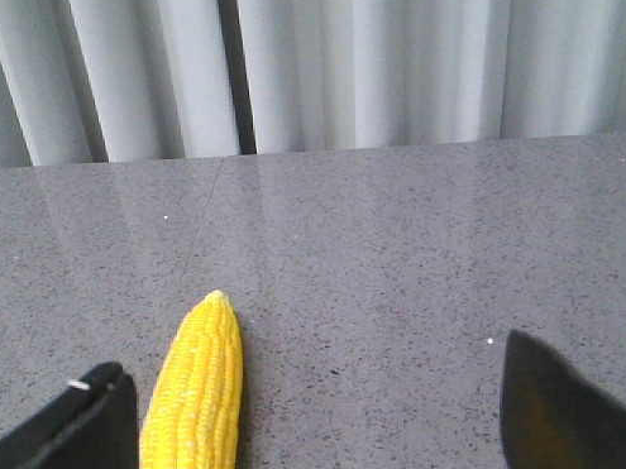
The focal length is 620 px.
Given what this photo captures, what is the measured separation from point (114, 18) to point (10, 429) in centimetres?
44.8

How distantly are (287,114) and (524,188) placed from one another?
27.4 cm

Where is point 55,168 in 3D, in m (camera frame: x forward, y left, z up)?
(0.701, 0.289, 0.074)

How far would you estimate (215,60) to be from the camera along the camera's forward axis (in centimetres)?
67.7

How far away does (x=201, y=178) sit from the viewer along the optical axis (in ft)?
2.15

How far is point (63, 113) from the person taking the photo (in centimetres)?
71.5

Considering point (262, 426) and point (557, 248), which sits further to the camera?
point (557, 248)

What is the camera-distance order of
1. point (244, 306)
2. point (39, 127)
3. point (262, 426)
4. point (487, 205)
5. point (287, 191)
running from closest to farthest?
point (262, 426), point (244, 306), point (487, 205), point (287, 191), point (39, 127)

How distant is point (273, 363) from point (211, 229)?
0.19 metres

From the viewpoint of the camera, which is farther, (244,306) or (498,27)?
(498,27)

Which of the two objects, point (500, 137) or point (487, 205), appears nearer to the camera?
point (487, 205)

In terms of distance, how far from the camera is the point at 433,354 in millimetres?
407

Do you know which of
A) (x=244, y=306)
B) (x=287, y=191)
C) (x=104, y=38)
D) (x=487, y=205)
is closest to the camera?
(x=244, y=306)

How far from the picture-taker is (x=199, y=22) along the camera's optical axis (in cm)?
65.2

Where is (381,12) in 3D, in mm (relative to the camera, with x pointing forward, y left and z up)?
(637, -70, 227)

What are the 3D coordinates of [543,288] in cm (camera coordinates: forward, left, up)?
(45.8, -16.8, -4.0)

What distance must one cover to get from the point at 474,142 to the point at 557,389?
0.62 m

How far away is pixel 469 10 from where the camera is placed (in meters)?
0.64

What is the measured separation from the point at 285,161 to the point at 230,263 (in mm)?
199

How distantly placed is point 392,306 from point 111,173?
0.38 meters

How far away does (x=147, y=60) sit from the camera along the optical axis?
2.268 ft

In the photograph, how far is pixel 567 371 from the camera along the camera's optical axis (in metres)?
0.10

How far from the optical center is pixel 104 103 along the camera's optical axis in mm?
692
